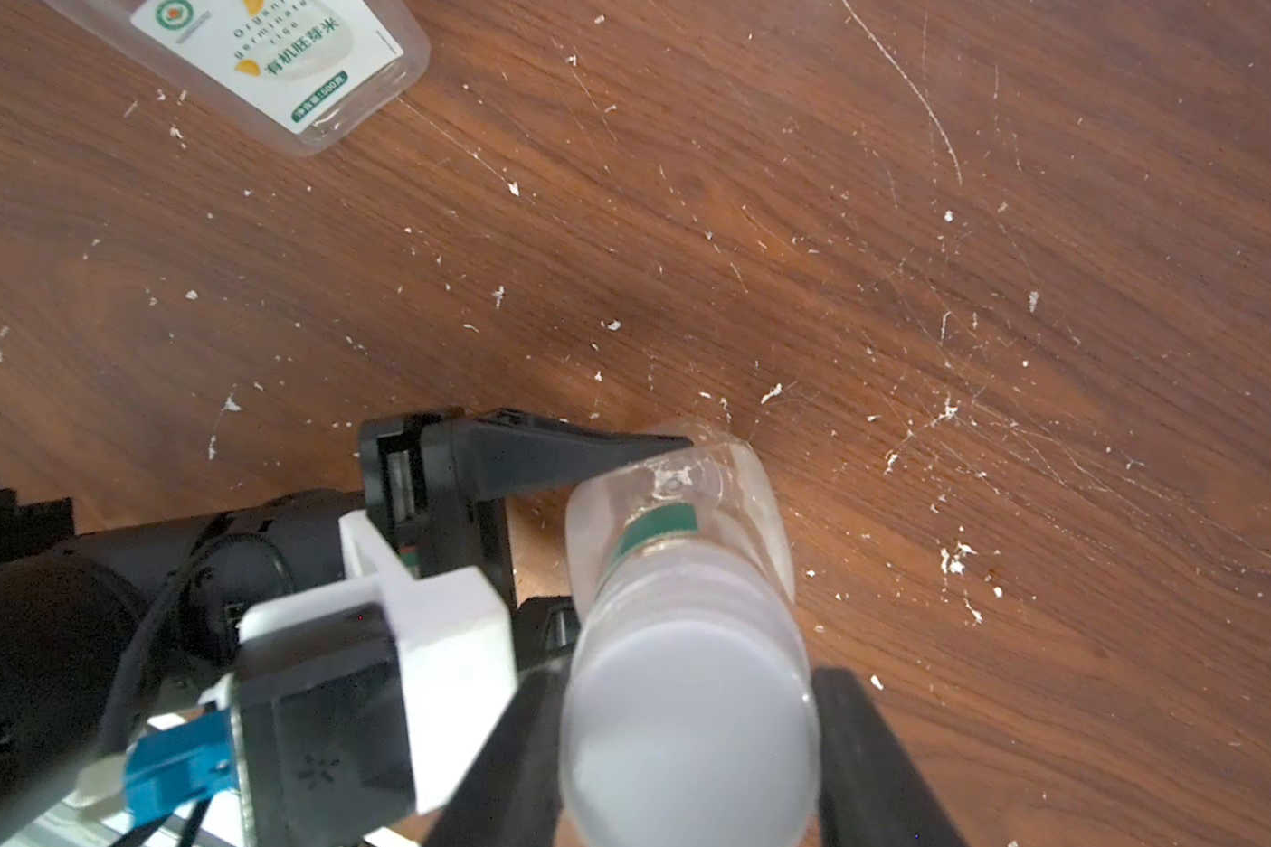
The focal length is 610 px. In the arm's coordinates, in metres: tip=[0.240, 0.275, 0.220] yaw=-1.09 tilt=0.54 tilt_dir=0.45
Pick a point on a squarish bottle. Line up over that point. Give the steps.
Squarish bottle: at (689, 725)
Where the gripper would land: (666, 704)
Gap right in the picture ≈ 0.003 m
Gap up in the picture ≈ 0.003 m
Picture right, in the arm's axes = (cos(yaw), sin(yaw)) = (cos(-1.09), sin(-1.09)) = (0.462, -0.887)
Picture up, in the arm's axes = (-sin(yaw), cos(yaw)) = (0.887, 0.462)
Move = gap right * picture right + gap up * picture up = 0.003 * (0.462, -0.887) + 0.003 * (0.887, 0.462) = (0.004, -0.001) m
New position = tip + move = (0.240, 0.275) + (0.004, -0.001) = (0.244, 0.274) m
Distance to move = sqrt(0.004^2 + (-0.001)^2) = 0.004 m
Already lined up (within 0.02 m)? 0.004 < 0.02, so yes
